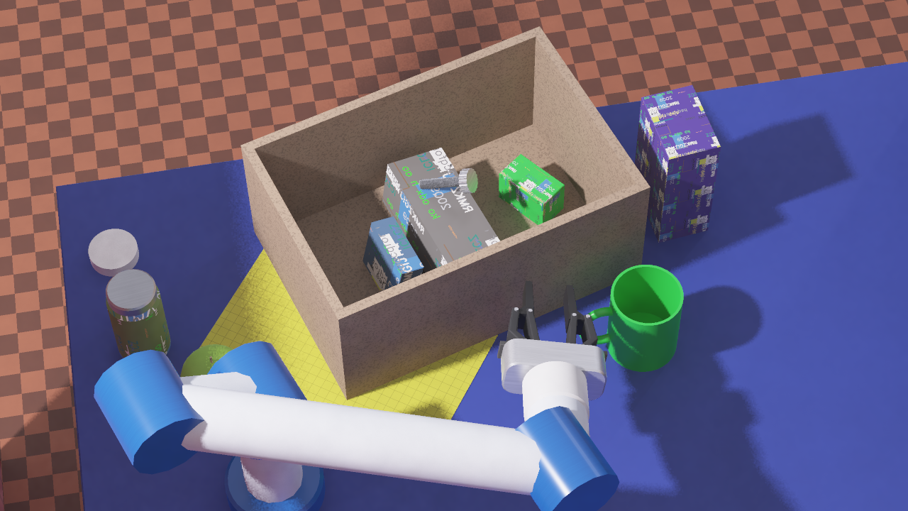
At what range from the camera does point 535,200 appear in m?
2.465

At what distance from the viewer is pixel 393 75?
347.0 centimetres

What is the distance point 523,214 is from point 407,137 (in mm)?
167

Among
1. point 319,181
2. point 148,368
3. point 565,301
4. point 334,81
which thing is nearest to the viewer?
point 148,368

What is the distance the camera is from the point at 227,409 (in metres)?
2.032

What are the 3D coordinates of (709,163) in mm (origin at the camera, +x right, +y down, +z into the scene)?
(289, -104, 2384)

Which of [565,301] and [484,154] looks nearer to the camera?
[565,301]

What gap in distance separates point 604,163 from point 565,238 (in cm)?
12.4

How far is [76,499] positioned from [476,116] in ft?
3.054

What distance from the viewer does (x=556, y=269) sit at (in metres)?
2.369

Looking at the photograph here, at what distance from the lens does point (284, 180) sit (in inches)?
95.84

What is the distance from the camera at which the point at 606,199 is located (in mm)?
2317

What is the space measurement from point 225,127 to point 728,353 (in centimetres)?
126.0

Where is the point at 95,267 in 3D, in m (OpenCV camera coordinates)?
(-0.421, 0.015, 2.472)

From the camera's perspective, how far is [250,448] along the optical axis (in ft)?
6.691

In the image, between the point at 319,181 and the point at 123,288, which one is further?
the point at 319,181

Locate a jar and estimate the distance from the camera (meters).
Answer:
(137, 313), 2.309 meters

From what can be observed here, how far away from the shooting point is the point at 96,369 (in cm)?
240.2
